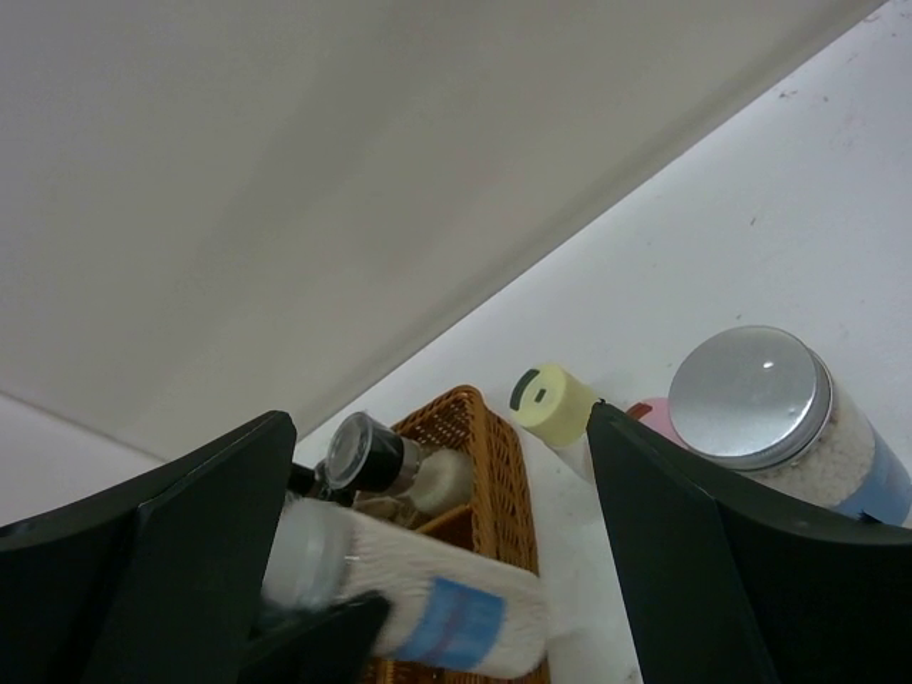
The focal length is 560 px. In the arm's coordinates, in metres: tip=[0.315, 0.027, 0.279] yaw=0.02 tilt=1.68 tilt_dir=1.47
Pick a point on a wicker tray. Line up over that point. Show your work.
Wicker tray: at (492, 526)
Going straight down, the gripper lands at: (833, 667)
Gap right in the image ~ -0.157 m
Gap up in the image ~ 0.120 m
Image right, in the arm's axes = (cos(yaw), sin(yaw)) = (cos(0.02), sin(0.02)) = (1.000, 0.020)
Image up, in the arm's axes = (-sin(yaw), cos(yaw)) = (-0.020, 1.000)
Move = gap right * image right + gap up * image up = -0.157 * (1.000, 0.020) + 0.120 * (-0.020, 1.000) = (-0.159, 0.117) m
Goal = tip + move = (0.315, 0.027) + (-0.159, 0.117) = (0.156, 0.144) m
Distance to move = sqrt((-0.159)**2 + 0.117**2) = 0.197 m
Already lined up (within 0.02 m)? 0.197 >= 0.02, so no
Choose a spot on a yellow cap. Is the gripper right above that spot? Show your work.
Yellow cap: at (549, 402)
Going straight down, the gripper lands at: (833, 667)
Gap right in the image ~ -0.059 m
Gap up in the image ~ 0.141 m
Image right, in the arm's axes = (cos(yaw), sin(yaw)) = (cos(0.02), sin(0.02)) = (1.000, 0.020)
Image up, in the arm's axes = (-sin(yaw), cos(yaw)) = (-0.020, 1.000)
Move = gap right * image right + gap up * image up = -0.059 * (1.000, 0.020) + 0.141 * (-0.020, 1.000) = (-0.062, 0.140) m
Goal = tip + move = (0.315, 0.027) + (-0.062, 0.140) = (0.253, 0.167) m
Distance to move = sqrt((-0.062)**2 + 0.140**2) = 0.153 m
Lined up (within 0.02 m)? 0.153 >= 0.02, so no
